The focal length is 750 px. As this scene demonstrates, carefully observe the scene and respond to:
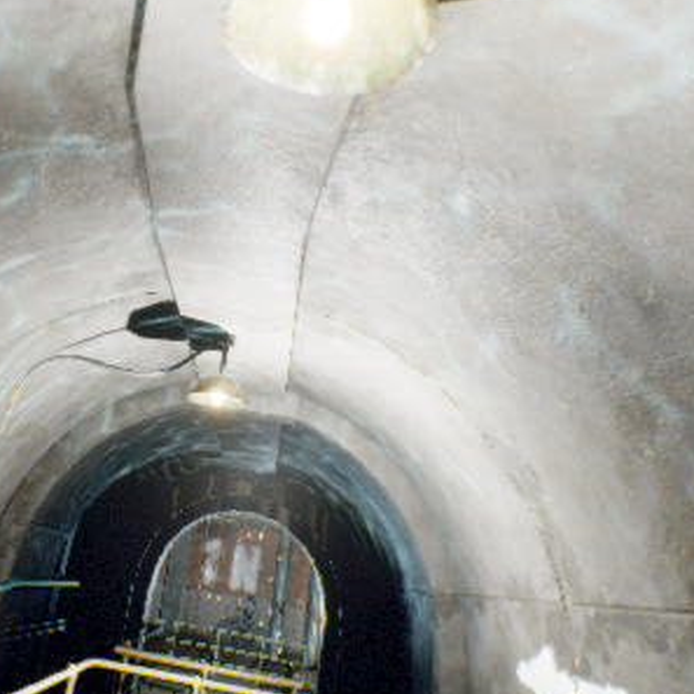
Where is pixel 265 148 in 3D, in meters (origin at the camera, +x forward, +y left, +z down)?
(3.07, 0.35, -0.83)

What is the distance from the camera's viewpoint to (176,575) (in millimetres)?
26997

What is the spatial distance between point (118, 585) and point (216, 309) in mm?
9979

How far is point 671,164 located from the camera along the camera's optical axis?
2488 millimetres

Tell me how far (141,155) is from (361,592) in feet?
38.3

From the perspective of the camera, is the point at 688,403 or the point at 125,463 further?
the point at 125,463

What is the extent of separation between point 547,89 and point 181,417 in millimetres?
7153

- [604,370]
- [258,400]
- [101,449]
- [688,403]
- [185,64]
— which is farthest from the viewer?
[101,449]

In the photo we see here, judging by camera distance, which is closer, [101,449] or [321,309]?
[321,309]

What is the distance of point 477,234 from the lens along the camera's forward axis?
133 inches

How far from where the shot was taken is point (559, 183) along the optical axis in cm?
283

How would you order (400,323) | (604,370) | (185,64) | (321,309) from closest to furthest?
(185,64) < (604,370) < (400,323) < (321,309)

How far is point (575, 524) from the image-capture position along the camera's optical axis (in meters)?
4.39

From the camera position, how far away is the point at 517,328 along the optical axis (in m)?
3.78

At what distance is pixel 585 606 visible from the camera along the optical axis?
4.52 meters

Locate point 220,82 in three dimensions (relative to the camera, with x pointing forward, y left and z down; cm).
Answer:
(266, 47, -97)

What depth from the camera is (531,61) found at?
2.45 metres

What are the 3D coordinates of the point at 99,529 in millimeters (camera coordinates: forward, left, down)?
(12911, 4446, 3233)

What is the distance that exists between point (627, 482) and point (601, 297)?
998 mm

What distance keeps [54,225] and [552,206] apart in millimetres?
2486

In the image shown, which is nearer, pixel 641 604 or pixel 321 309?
pixel 641 604

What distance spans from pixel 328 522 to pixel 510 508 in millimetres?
9176

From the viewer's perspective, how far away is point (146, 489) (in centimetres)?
1341
